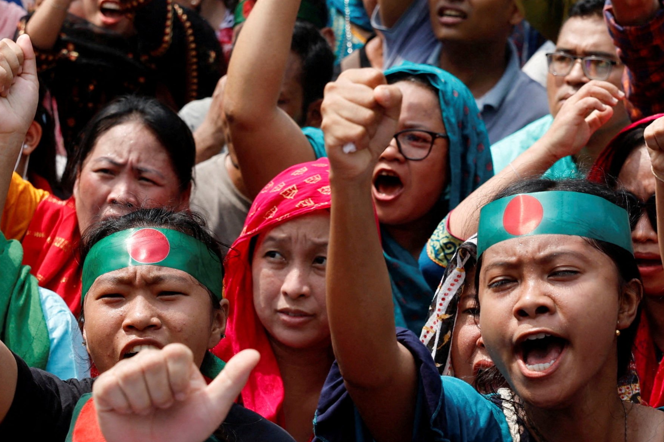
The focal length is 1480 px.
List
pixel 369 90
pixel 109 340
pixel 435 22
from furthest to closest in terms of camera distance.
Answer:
pixel 435 22 → pixel 109 340 → pixel 369 90

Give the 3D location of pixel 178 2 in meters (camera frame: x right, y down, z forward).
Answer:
(-0.55, -0.79, 5.38)

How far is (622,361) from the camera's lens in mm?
2756

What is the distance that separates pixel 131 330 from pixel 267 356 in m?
0.44

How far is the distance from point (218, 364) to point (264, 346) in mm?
168

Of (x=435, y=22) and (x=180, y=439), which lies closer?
(x=180, y=439)

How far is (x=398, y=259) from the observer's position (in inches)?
142

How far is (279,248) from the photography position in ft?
10.9

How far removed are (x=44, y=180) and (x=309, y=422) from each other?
1.60 m

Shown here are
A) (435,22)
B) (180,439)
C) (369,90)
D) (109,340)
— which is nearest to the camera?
(180,439)

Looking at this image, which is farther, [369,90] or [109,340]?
[109,340]

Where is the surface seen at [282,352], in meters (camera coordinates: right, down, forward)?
(-0.11, 0.30, 3.35)

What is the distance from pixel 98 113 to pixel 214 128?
64 centimetres

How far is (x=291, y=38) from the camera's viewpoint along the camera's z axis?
13.3 ft

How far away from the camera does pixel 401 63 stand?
386 centimetres

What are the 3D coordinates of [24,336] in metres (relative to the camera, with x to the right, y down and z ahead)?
(-0.67, 0.25, 3.33)

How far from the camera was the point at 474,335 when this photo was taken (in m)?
3.07

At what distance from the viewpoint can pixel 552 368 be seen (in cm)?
246

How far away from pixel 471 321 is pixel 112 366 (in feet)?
2.47

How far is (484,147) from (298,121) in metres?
1.08

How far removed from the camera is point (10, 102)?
9.53 ft

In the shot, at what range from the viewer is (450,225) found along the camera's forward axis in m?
3.32
